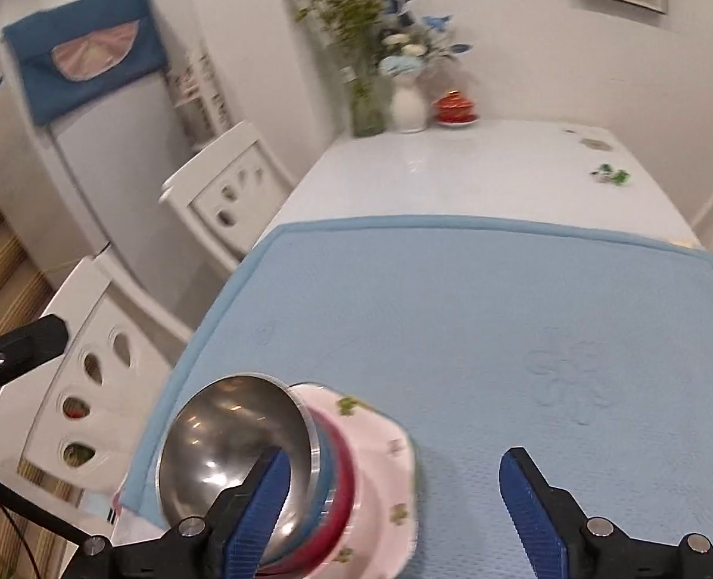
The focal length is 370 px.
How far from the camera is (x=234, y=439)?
219 millimetres

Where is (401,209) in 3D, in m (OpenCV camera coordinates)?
(0.073, -0.136, 0.602)

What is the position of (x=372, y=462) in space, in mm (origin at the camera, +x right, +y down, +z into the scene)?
(11, 130, 257)

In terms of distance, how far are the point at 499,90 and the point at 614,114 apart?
0.342 meters

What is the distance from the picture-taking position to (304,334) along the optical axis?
0.425 metres

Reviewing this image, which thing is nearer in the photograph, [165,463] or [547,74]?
[165,463]

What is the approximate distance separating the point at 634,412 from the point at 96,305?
676mm

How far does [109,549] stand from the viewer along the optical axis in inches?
2.21

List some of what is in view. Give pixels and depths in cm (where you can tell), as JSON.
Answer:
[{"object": "covered fridge", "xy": [70, 133]}, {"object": "white worktop", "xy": [476, 174], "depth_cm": 66.0}]

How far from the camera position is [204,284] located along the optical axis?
129.1cm

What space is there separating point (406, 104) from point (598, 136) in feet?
1.686

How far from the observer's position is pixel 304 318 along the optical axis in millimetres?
444

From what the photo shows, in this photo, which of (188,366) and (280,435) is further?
(188,366)

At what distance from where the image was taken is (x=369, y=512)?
0.230m

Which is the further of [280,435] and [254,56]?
[254,56]

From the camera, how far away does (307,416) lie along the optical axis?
0.192 meters

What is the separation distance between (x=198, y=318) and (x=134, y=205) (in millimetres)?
484

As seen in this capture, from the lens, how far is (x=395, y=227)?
1.792 ft
